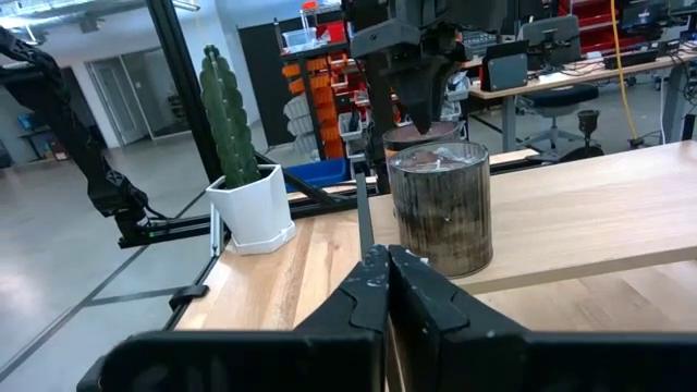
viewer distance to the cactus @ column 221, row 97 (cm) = 59.8
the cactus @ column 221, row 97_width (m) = 0.066
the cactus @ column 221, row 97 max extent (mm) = 241
